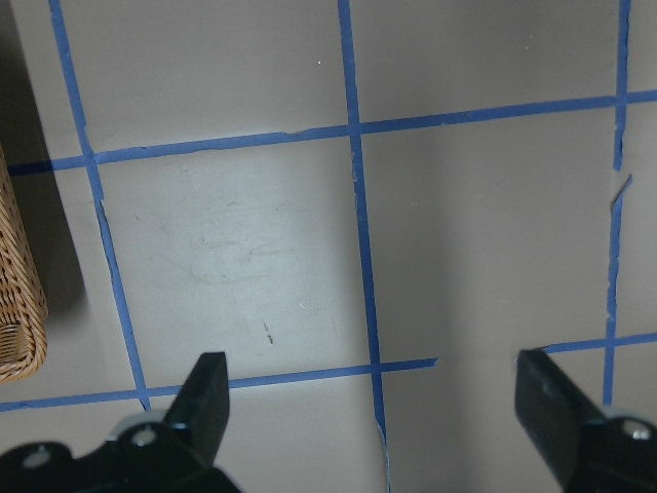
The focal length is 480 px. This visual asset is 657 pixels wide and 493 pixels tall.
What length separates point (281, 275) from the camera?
1.524ft

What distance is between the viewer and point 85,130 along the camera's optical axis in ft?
1.396

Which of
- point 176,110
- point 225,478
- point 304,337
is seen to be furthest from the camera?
point 304,337

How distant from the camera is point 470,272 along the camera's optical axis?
468mm

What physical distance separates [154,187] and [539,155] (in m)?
0.354

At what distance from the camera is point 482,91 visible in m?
0.425

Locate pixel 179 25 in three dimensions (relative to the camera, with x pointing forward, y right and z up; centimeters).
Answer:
(40.5, -13.3, 18.6)

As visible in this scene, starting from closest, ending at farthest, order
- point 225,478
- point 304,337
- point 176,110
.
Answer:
point 225,478, point 176,110, point 304,337

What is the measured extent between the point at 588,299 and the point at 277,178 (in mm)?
328

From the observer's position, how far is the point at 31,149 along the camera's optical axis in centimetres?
42.8

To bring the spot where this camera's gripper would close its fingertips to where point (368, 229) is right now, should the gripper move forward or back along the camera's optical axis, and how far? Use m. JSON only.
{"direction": "forward", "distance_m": 0.295}

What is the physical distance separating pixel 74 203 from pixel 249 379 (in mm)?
238

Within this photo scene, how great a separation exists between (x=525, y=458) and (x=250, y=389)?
308 millimetres

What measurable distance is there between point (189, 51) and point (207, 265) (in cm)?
19.2

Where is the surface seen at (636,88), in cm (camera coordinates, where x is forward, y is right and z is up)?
(42.6, 26.8, 13.9)

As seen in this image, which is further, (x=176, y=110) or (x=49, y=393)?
(x=49, y=393)

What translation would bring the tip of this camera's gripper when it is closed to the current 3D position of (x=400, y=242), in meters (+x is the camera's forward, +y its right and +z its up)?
(0.299, 0.050, 0.040)

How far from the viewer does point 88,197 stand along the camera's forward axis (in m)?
0.440

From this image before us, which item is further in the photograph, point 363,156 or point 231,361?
point 231,361

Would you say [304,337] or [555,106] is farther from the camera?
[304,337]

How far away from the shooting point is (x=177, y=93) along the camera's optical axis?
419 millimetres

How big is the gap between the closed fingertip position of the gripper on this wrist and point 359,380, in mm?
351

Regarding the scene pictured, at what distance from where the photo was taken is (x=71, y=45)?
1.337 feet

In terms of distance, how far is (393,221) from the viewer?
0.453 meters

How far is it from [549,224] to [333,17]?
273 mm

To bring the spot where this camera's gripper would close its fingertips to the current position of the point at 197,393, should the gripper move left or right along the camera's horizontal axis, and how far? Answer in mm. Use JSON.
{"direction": "left", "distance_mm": 45}

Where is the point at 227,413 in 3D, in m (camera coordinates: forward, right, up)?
(0.144, -0.033, -0.051)
